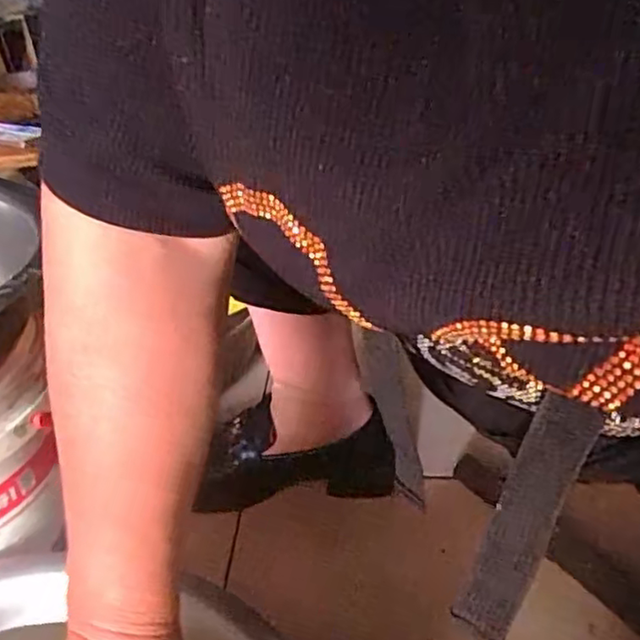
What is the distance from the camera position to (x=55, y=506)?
0.486 meters

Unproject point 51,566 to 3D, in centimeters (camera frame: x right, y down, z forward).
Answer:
(-20.0, 18.4, 44.5)

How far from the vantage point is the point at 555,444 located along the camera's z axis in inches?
9.26

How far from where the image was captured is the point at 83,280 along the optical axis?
276 mm

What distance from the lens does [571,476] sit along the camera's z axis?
9.05 inches

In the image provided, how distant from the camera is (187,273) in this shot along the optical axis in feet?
0.956

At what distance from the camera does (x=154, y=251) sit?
0.283 meters

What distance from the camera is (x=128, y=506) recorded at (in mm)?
284

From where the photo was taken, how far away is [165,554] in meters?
0.289

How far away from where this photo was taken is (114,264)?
27.4cm
